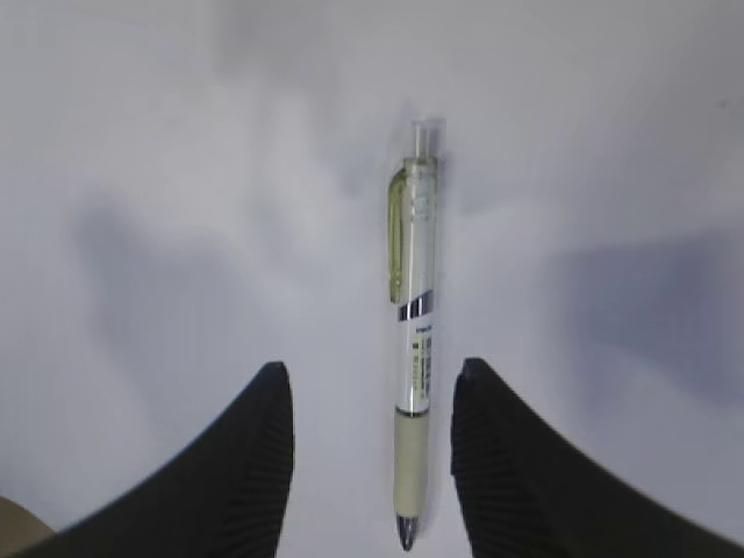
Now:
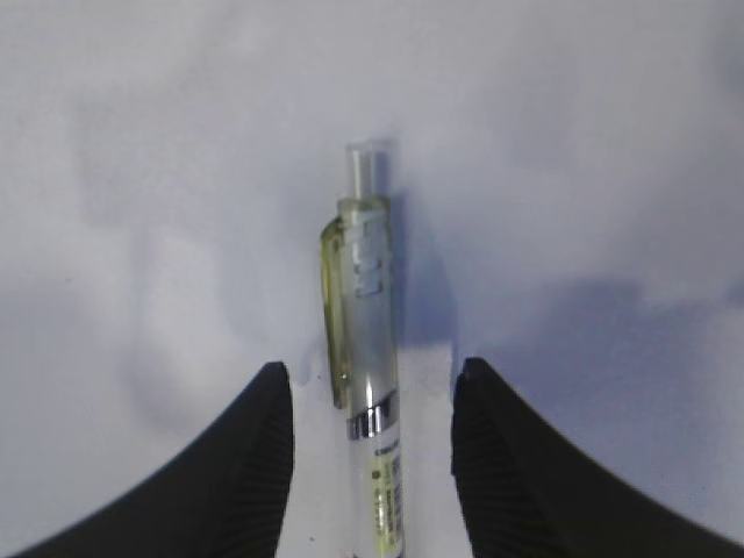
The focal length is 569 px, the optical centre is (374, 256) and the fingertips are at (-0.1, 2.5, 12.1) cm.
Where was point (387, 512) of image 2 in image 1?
[421, 374]
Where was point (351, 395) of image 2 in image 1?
[402, 293]
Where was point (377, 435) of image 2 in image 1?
[418, 318]
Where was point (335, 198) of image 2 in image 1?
[402, 155]
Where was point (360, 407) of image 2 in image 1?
[408, 299]
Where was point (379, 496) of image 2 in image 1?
[416, 362]
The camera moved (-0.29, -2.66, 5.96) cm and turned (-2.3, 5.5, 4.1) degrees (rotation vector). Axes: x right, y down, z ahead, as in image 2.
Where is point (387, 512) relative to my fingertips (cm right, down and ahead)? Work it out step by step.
In image 1: (421, 374)
Lens distortion: small
Without the rotation = (421, 374) rotated by (2.3, -5.5, -4.1) degrees = (374, 348)
Parallax in y = 348 − 512 = -164 px
Pixels from centre = 348 − 256 = 92 px
Depth = (focal length × move down − pixels from centre × move ahead) / parallax = (569 × (-2.66) − 92 × 5.96) / (-164) = (-1513.54 − 548.32) / (-164) = -2061.86 / (-164) = 12.6 cm
Right of the camera = (x − centre x) × depth / focal length = (387 − 374) × 12.6 / 569 = 0.3 cm
Down from the camera = (y − centre y) × depth / focal length = (512 − 256) × 12.6 / 569 = 5.7 cm
From the fingertips = (right, down, depth) − fingertips = (0.3, 5.7, 12.6) − (-0.1, 2.5, 12.1) = (0.4, 3.2, 0.5) cm
Between the fingers? no
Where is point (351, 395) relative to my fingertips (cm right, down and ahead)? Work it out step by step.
In image 1: (402, 293)
Lens distortion: small
Without the rotation = (402, 293) rotated by (2.3, -5.5, -4.1) degrees = (349, 270)
Parallax in y = 270 − 395 = -125 px
Pixels from centre = 270 − 256 = 14 px
Depth = (focal length × move down − pixels from centre × move ahead) / parallax = (569 × (-2.66) − 14 × 5.96) / (-125) = (-1513.54 − 83.44) / (-125) = -1596.98 / (-125) = 12.8 cm
Right of the camera = (x − centre x) × depth / focal length = (351 − 374) × 12.8 / 569 = -0.5 cm
Down from the camera = (y − centre y) × depth / focal length = (395 − 256) × 12.8 / 569 = 3.1 cm
From the fingertips = (right, down, depth) − fingertips = (-0.5, 3.1, 12.8) − (-0.1, 2.5, 12.1) = (-0.4, 0.6, 0.7) cm
Between the fingers? yes
